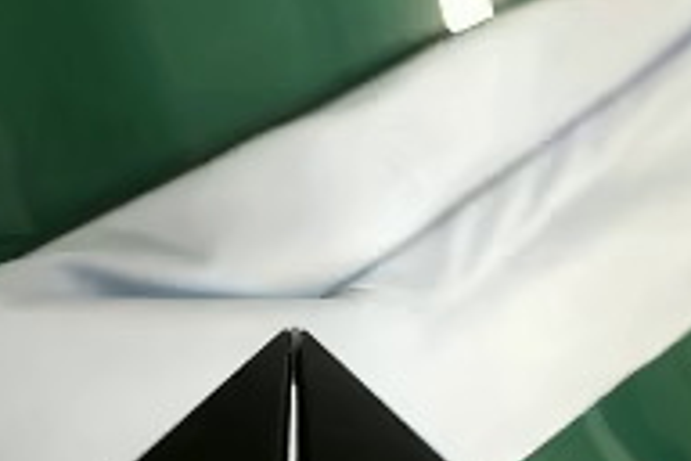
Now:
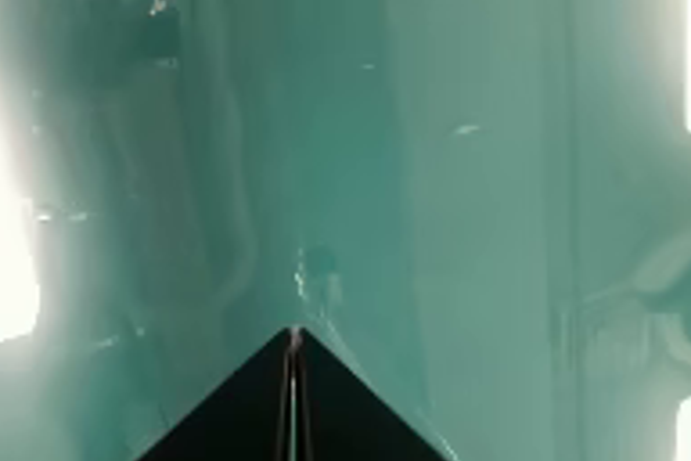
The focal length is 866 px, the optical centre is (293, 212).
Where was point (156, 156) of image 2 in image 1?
out of view
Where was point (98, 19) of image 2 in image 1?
out of view
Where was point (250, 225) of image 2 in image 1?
out of view
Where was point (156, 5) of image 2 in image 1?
out of view
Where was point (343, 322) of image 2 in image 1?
out of view
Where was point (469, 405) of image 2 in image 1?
out of view
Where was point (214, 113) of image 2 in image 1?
out of view
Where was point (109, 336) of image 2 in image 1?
out of view
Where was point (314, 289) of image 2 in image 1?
out of view
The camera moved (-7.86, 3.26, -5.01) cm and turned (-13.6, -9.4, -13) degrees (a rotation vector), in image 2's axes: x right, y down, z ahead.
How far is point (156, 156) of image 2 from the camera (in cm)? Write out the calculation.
Match in image 1: out of view, so can't triangulate
Estimated depth ≈ 34.0 cm
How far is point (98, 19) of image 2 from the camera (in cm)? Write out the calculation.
Match in image 1: out of view, so can't triangulate
Estimated depth ≈ 31.6 cm
